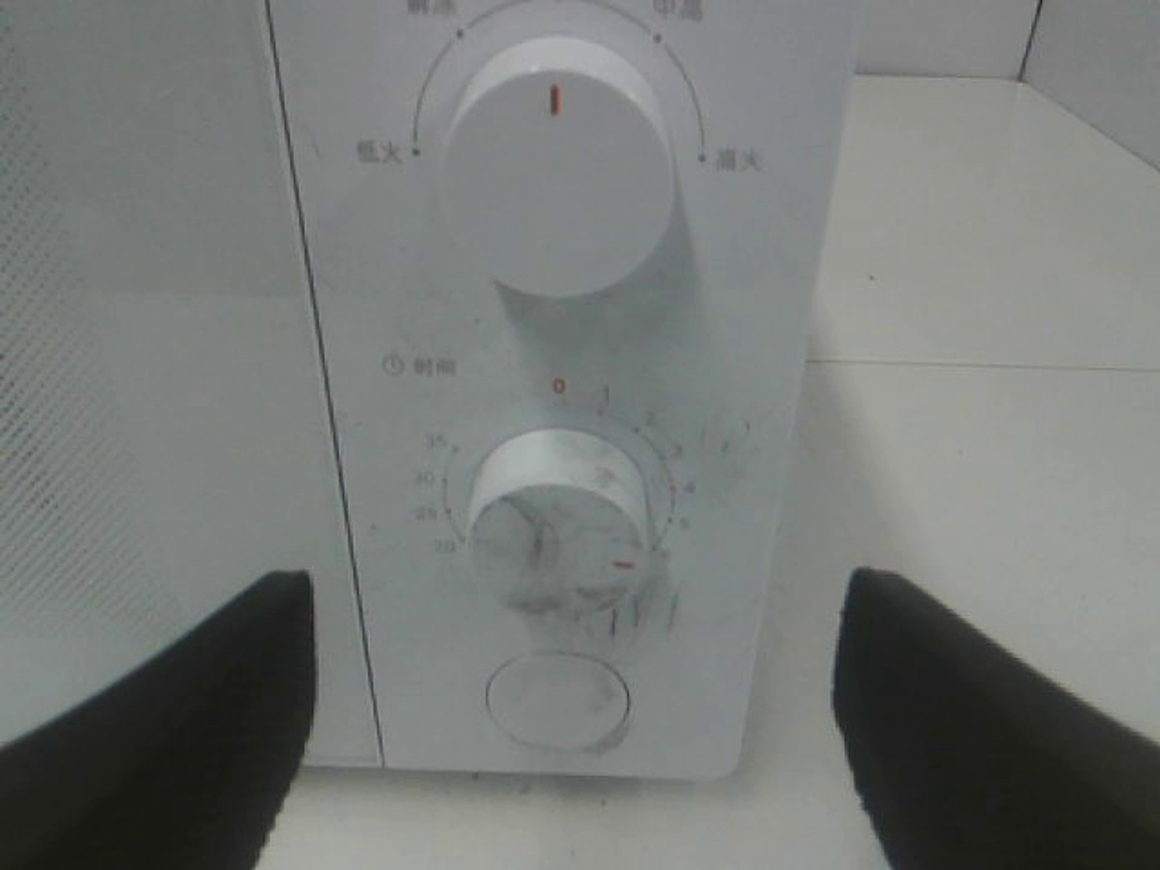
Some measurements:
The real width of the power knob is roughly 4 centimetres.
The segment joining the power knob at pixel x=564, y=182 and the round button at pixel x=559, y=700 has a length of 14 centimetres.
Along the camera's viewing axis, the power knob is 14 centimetres out.
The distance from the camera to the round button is 23 centimetres.
